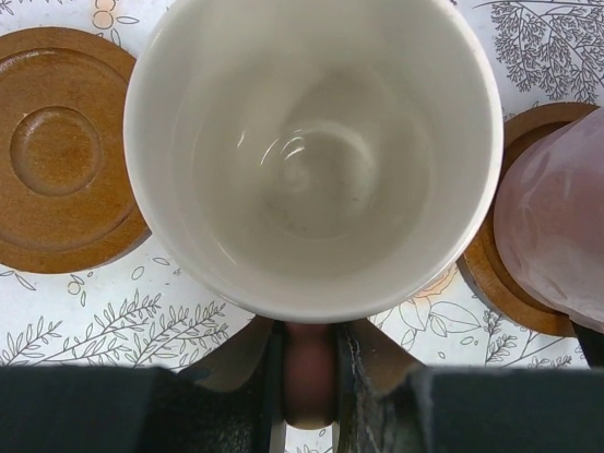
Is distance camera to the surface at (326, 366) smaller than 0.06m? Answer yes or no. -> No
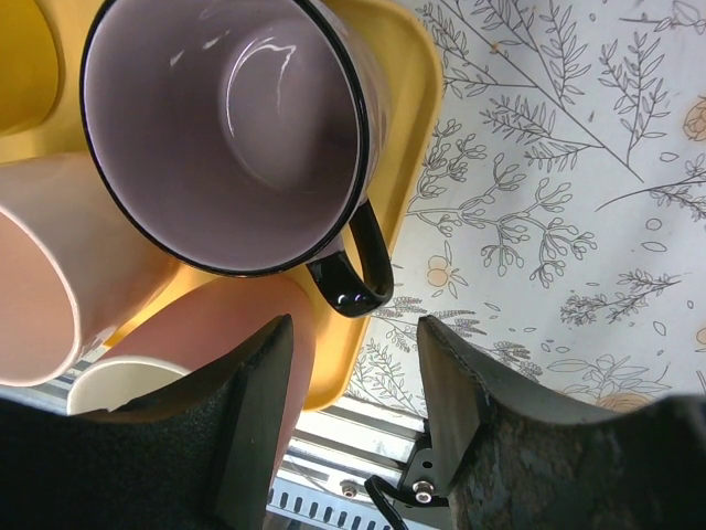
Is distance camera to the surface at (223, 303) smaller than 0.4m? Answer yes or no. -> Yes
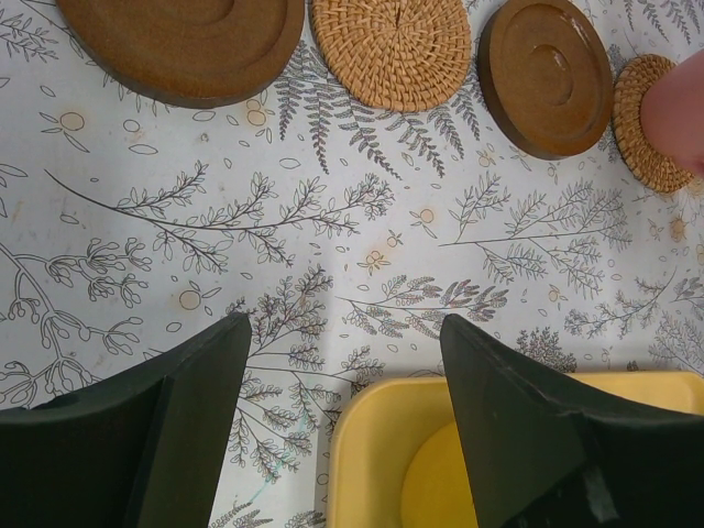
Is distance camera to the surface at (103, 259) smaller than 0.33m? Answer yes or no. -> Yes
